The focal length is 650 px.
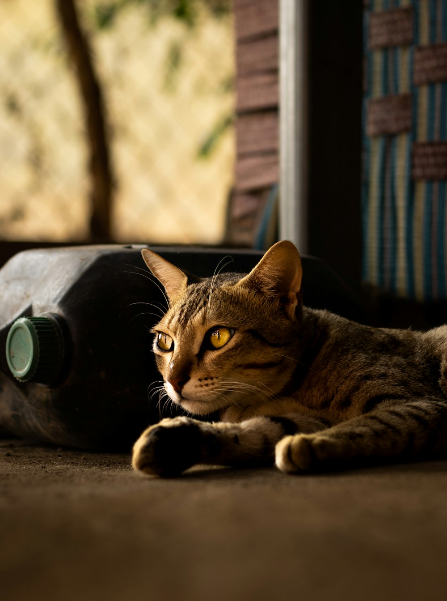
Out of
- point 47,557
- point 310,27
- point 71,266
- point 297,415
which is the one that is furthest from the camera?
point 310,27

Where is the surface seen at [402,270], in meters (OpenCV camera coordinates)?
(0.76, -0.13, 2.78)

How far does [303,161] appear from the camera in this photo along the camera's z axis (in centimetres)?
263

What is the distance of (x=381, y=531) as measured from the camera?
3.04 ft

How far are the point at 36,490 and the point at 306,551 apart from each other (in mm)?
561

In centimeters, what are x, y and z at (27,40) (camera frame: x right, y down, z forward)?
(-102, -135, 338)

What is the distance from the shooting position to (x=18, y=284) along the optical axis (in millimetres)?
2098

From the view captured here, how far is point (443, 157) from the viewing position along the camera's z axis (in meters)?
2.63

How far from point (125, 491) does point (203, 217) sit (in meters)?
2.78

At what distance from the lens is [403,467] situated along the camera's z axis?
4.52 feet

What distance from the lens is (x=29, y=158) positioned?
3.41 metres

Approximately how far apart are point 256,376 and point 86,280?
0.57m

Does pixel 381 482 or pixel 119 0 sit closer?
pixel 381 482

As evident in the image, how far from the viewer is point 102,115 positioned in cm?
369

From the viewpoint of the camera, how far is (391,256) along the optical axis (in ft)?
9.18

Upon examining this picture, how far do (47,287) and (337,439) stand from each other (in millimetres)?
1024

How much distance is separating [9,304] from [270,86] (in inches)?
77.0

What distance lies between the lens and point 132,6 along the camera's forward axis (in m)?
3.72

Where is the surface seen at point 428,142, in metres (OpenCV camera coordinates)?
(0.84, -0.64, 2.65)

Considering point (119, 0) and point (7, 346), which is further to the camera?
point (119, 0)

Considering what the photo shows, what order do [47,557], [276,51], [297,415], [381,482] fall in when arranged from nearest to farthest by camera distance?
[47,557], [381,482], [297,415], [276,51]

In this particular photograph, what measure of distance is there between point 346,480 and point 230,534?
0.38 metres

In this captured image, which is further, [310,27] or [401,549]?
[310,27]
